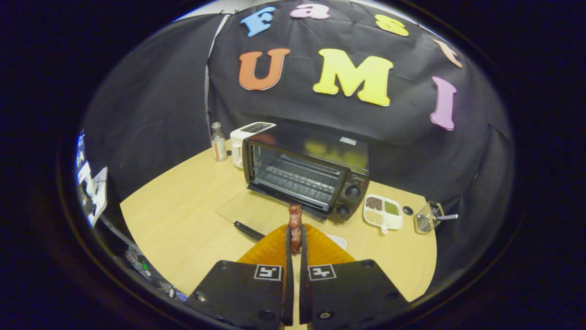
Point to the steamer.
I don't see any steamer in this image.
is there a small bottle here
yes
